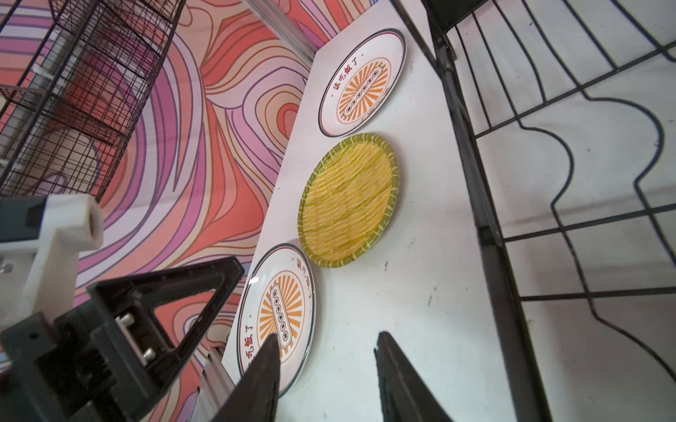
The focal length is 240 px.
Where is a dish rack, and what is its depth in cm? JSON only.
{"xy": [71, 110], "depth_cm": 36.4}
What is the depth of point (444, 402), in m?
0.183
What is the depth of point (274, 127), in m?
0.604
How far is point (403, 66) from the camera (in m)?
0.323
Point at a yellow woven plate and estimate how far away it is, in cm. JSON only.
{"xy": [348, 199], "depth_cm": 32.7}
